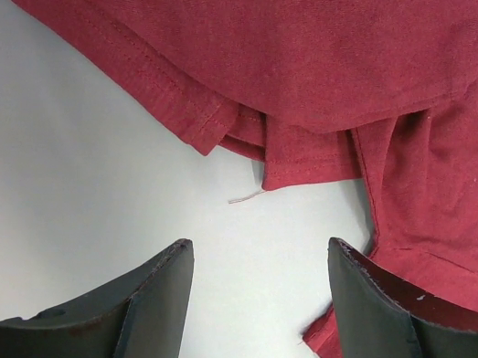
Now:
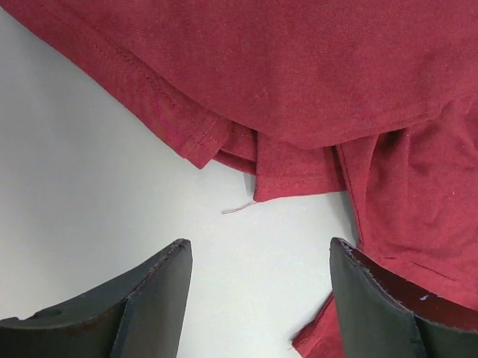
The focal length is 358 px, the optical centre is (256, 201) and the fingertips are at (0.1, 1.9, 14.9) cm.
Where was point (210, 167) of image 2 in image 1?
[215, 154]
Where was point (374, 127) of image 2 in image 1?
[392, 109]
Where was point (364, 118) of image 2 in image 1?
[382, 98]
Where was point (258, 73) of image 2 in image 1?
[267, 49]
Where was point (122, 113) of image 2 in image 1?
[122, 97]
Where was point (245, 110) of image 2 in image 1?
[253, 91]
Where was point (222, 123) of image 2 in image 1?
[228, 106]
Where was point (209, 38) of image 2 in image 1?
[213, 10]
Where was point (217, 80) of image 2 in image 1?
[222, 58]
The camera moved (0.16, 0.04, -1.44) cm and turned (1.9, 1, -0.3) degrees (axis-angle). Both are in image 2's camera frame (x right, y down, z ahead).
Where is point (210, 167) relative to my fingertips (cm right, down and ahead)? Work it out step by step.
Same point in image 1: (215, 154)
Lens distortion: small
With the camera's turn undone = (215, 154) rotated by (-1.9, -1, 0.3) degrees = (209, 166)
Disparity in x = 209 - 210 = -1 px, too small to triangulate
Depth: about 21.9 cm
Right of the camera = (x - centre x) * depth / focal length = (210 - 256) * 21.9 / 358 = -2.8 cm
Down from the camera = (y - centre y) * depth / focal length = (167 - 201) * 21.9 / 358 = -2.1 cm
Offset = (right, down, depth) - fingertips = (-2.8, -2.1, 21.9) - (0.1, 1.9, 14.9) = (-2.9, -4.0, 7.0) cm
Would closing now pinch that exact spot? no
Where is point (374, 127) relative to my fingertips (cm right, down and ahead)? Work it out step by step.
Same point in image 1: (392, 109)
Lens distortion: small, but there's too little parallax to triangulate reliably
Depth: about 20.2 cm
Right of the camera = (x - centre x) * depth / focal length = (374 - 256) * 20.2 / 358 = 6.7 cm
Down from the camera = (y - centre y) * depth / focal length = (127 - 201) * 20.2 / 358 = -4.2 cm
Offset = (right, down, depth) - fingertips = (6.7, -4.2, 20.2) - (0.1, 1.9, 14.9) = (6.6, -6.1, 5.3) cm
Would closing now pinch that exact spot? no
